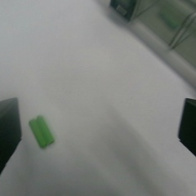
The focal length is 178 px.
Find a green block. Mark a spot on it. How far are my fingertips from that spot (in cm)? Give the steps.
Where the fingertips would meet: pixel (96, 108), depth ≈ 11.2 cm
Green block: pixel (39, 133), depth ≈ 14.6 cm
Forward = object depth − fingertip depth = 14.6 − 11.2 = 3.4 cm
Right of the fingertips ≈ -4.4 cm
Down from the fingertips ≈ 2.3 cm
Straight-line distance = √(forward² + right² + down²) = √(3.4² + (-4.4)² + 2.3²) = 6.0 cm
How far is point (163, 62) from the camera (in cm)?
16.2
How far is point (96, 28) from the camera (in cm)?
17.9
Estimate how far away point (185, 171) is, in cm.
13.3
